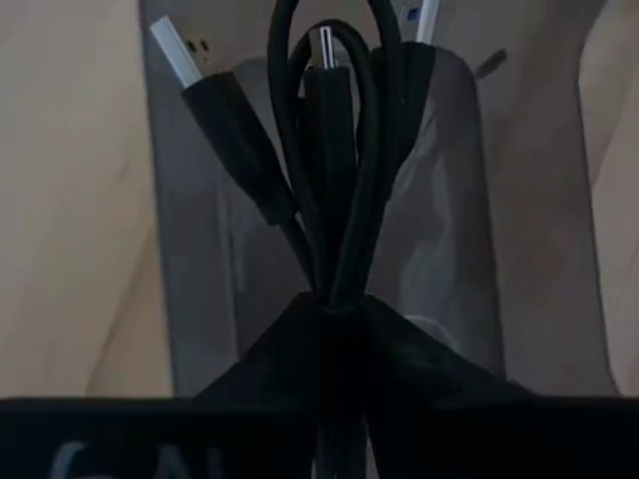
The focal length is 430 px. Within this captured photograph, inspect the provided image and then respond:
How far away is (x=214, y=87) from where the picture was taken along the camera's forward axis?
0.097 m

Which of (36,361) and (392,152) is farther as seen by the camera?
(36,361)

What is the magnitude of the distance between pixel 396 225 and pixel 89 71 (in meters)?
0.155

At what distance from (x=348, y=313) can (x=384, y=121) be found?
42mm

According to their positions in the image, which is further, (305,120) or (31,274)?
(31,274)

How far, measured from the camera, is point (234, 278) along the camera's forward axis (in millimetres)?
187

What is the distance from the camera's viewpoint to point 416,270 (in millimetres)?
197

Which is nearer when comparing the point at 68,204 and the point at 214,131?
the point at 214,131

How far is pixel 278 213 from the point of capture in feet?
0.334

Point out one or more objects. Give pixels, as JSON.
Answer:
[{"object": "black cable", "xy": [325, 148]}]

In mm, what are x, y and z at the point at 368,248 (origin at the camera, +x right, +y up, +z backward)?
(10, -2, -95)

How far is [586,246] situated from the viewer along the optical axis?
0.696 feet

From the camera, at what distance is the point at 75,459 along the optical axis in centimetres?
3.4

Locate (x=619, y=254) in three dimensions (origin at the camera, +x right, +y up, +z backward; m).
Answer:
(0.147, -0.008, -0.216)

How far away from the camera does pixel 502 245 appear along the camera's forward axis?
8.12 inches

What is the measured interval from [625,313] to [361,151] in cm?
19.2

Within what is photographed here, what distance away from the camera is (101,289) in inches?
7.29

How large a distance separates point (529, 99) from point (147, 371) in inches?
8.69
